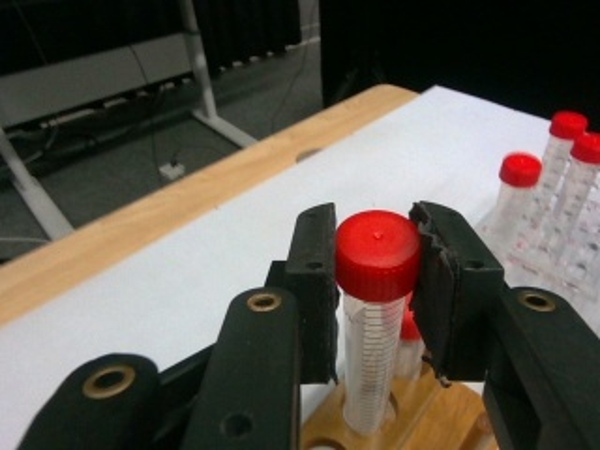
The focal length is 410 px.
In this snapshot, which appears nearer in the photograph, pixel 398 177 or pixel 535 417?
pixel 535 417

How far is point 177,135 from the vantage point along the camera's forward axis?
1.83 m

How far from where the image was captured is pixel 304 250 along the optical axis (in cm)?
8.4

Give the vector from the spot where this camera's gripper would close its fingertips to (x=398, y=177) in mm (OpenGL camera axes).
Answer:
(86, 59, -317)

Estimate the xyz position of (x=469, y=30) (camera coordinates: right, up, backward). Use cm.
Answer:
(46.4, 53.1, -107.0)

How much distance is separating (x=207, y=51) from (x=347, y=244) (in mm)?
2371

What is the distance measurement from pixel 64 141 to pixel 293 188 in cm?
177.7

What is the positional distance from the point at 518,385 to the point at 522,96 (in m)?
1.15

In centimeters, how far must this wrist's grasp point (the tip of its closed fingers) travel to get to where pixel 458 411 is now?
16.7

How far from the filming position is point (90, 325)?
12.24 inches

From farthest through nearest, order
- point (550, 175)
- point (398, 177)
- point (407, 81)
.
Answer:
point (407, 81) > point (398, 177) > point (550, 175)

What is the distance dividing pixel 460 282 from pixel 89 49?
203.9 cm

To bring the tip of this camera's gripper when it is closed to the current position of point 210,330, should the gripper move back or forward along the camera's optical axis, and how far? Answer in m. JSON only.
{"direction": "forward", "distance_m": 0.188}

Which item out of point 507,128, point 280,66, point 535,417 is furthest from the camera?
point 280,66

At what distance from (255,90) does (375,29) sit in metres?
0.94

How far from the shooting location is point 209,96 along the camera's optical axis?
1.79 metres

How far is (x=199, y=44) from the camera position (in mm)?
1649

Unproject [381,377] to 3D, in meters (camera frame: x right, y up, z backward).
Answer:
(0.024, -0.044, -0.115)

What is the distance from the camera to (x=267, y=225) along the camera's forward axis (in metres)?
0.38

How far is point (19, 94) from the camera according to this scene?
143.6 cm

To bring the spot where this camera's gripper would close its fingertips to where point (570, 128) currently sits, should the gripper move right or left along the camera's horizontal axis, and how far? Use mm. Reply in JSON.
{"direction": "right", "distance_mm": 153}

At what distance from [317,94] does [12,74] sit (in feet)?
4.07

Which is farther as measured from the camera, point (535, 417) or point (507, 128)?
point (507, 128)

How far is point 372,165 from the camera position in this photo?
1.470 ft

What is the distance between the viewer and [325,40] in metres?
1.45

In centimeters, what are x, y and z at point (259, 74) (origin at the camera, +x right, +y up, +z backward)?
(-22.5, 86.7, -236.7)

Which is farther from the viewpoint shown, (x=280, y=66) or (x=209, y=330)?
(x=280, y=66)
